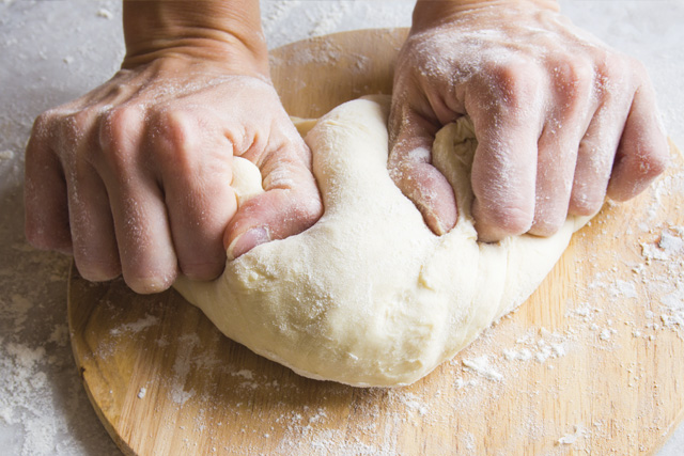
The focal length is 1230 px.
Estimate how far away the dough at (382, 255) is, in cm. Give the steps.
Edge pixels: (465, 120), (280, 364)
Actual span ≈ 10.0 cm
Span in pixels = √((465 - 280)² + (364 - 120)²) = 306 px
Distance = focal length × actual span / span in pixels = 1230 × 10.0 / 306 = 40.2 cm
